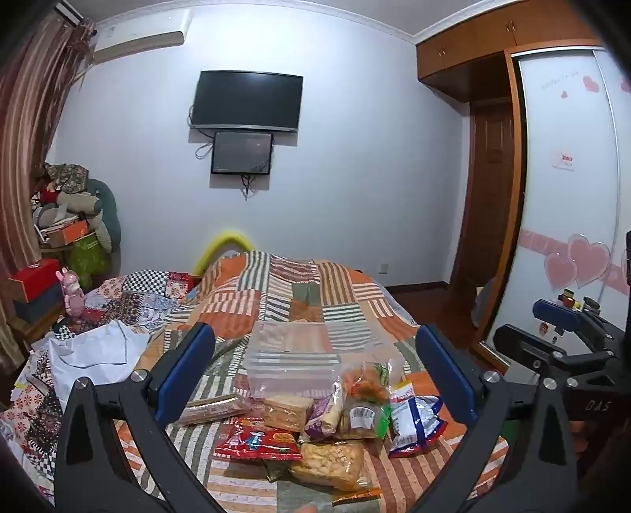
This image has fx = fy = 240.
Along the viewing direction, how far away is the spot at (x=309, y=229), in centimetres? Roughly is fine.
180
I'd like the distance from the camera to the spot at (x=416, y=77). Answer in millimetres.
1637
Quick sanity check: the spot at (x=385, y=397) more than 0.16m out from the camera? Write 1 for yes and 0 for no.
1
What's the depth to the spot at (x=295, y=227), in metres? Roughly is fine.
1.76
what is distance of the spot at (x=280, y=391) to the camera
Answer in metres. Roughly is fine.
0.34
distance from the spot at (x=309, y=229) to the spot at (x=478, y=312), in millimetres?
1505
